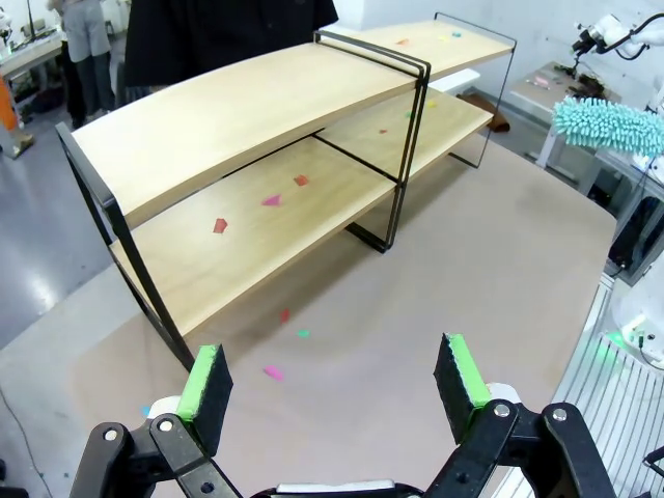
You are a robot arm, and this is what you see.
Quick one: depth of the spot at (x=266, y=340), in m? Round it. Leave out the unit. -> 0.57
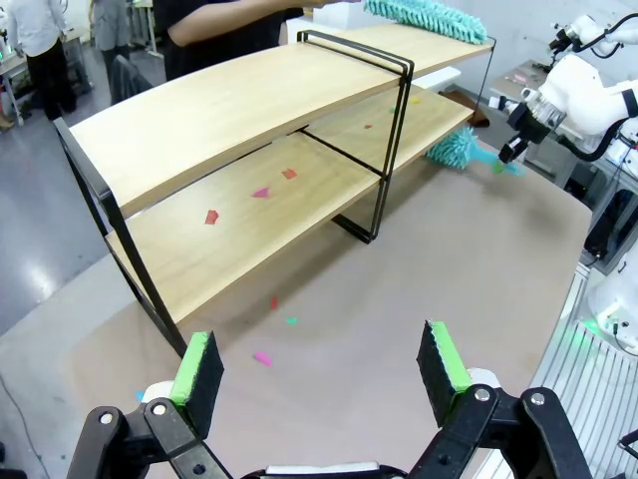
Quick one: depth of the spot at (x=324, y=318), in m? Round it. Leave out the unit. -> 0.59
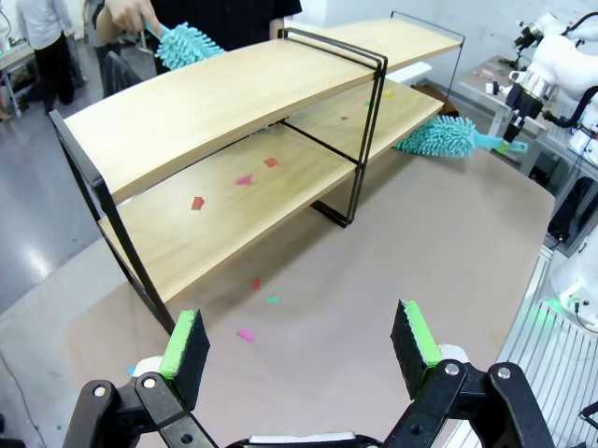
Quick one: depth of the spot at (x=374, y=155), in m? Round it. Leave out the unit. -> 0.61
